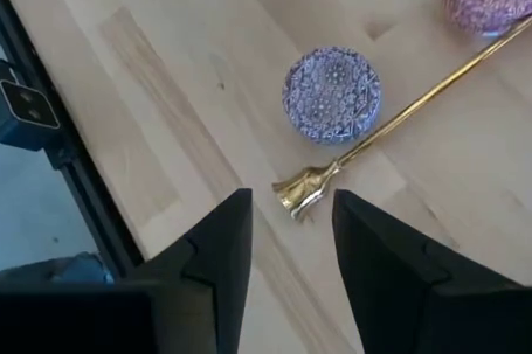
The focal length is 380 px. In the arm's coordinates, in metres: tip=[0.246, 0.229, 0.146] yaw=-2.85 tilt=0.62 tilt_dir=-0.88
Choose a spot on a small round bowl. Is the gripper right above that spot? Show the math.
Small round bowl: at (331, 84)
Spot straight below the gripper: (339, 215)
Error right in the picture ≈ 0.000 m
Error up in the picture ≈ 0.081 m
Picture right, in the arm's axes = (cos(yaw), sin(yaw)) = (cos(-2.85), sin(-2.85)) = (-0.958, -0.287)
Picture up, in the arm's axes = (-sin(yaw), cos(yaw)) = (0.287, -0.958)
Move = error right × picture right + error up × picture up = 0.000 × (-0.958, -0.287) + 0.081 × (0.287, -0.958) = (0.023, -0.078) m
New position = tip + move = (0.246, 0.229) + (0.023, -0.078) = (0.269, 0.151) m
Distance to move = √(0.023² + (-0.078)²) = 0.081 m
Lined up (within 0.02 m)? 0.081 ≥ 0.02, so no
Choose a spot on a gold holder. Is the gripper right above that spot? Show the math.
Gold holder: at (301, 191)
Spot straight below the gripper: (339, 215)
Error right in the picture ≈ -0.023 m
Error up in the picture ≈ 0.015 m
Picture right, in the arm's axes = (cos(yaw), sin(yaw)) = (cos(-2.85), sin(-2.85)) = (-0.958, -0.287)
Picture up, in the arm's axes = (-sin(yaw), cos(yaw)) = (0.287, -0.958)
Move = error right × picture right + error up × picture up = -0.023 × (-0.958, -0.287) + 0.015 × (0.287, -0.958) = (0.026, -0.008) m
New position = tip + move = (0.246, 0.229) + (0.026, -0.008) = (0.272, 0.221) m
Distance to move = √(0.026² + (-0.008)²) = 0.027 m
Lined up (within 0.02 m)? 0.027 ≥ 0.02, so no
